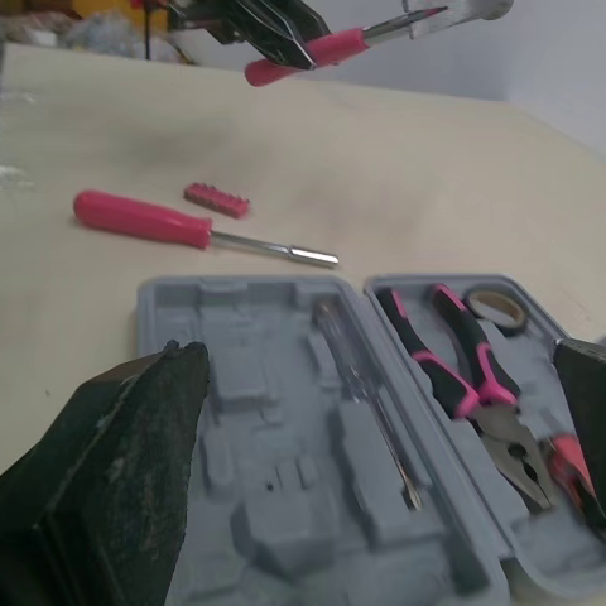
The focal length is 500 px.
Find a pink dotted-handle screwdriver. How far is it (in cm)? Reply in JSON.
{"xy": [105, 211], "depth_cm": 31.6}
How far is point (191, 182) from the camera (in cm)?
40.2
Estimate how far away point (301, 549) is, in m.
0.175
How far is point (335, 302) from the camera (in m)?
0.295
